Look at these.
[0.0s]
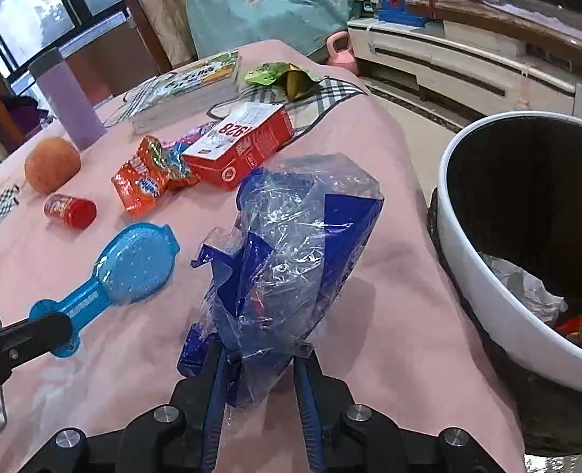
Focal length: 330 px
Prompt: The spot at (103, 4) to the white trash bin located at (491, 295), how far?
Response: 163.5 inches

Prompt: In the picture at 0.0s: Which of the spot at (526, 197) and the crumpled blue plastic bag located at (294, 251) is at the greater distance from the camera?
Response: the spot at (526, 197)

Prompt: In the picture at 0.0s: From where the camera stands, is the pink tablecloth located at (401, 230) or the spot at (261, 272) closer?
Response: the spot at (261, 272)

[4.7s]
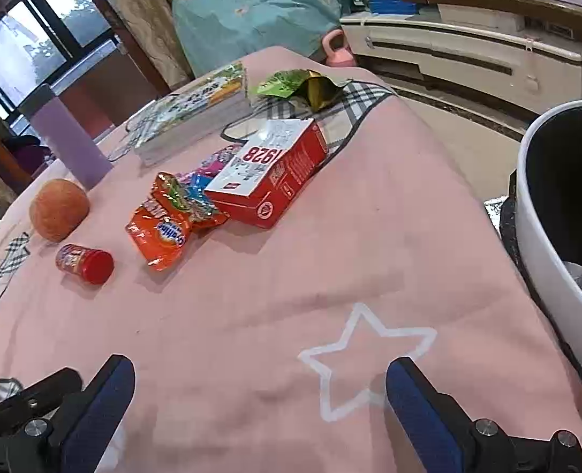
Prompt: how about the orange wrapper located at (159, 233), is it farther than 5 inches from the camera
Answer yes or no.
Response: yes

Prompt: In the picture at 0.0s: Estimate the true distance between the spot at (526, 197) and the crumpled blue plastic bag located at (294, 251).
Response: 8.9 inches

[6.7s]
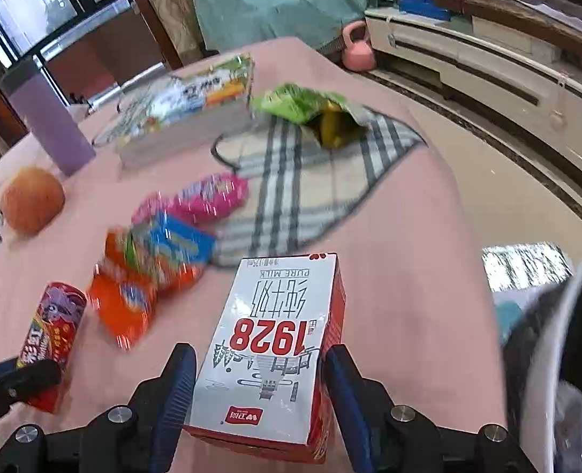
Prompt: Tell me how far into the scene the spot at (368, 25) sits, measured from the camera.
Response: 51.2 inches

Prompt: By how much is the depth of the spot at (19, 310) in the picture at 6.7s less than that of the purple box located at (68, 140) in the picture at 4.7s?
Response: 6.8 inches

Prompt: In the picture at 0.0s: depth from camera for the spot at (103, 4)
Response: 99.9 inches

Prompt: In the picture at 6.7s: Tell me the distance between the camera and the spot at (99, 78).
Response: 114.7 inches

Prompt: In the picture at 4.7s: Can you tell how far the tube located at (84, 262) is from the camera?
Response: 9.9 inches

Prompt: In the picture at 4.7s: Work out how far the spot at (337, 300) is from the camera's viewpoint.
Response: 6.2 inches

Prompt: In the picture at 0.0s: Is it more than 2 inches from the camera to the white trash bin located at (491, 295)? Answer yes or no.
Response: yes

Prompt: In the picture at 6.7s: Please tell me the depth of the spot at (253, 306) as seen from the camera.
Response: 5.0 inches

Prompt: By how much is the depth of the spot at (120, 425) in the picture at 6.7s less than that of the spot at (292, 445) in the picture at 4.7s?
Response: 2.1 inches

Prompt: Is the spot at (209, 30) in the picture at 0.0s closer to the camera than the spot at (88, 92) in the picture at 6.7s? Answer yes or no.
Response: yes

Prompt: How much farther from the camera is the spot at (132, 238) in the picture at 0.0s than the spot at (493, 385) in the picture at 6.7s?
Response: 2.6 inches

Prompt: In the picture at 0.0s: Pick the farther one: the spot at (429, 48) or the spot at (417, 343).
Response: the spot at (429, 48)

